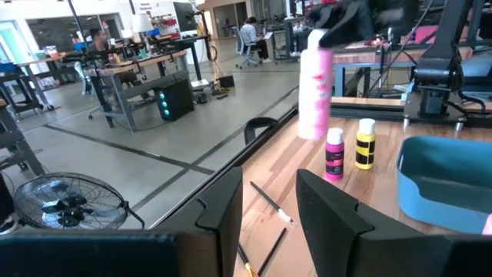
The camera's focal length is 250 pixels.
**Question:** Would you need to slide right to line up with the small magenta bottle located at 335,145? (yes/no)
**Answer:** Yes

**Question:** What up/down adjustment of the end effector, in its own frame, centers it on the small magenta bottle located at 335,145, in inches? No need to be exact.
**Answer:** Down: 4 inches

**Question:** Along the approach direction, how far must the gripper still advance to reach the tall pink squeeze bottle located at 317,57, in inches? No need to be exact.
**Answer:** 11 inches

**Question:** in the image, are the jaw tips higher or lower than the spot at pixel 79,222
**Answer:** Higher

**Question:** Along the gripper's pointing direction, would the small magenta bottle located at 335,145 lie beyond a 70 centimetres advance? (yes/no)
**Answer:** No

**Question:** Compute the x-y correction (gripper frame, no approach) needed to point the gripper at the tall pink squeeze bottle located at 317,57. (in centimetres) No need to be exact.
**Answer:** Right: 9 centimetres; up: 5 centimetres

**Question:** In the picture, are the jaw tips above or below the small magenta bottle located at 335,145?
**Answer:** Below

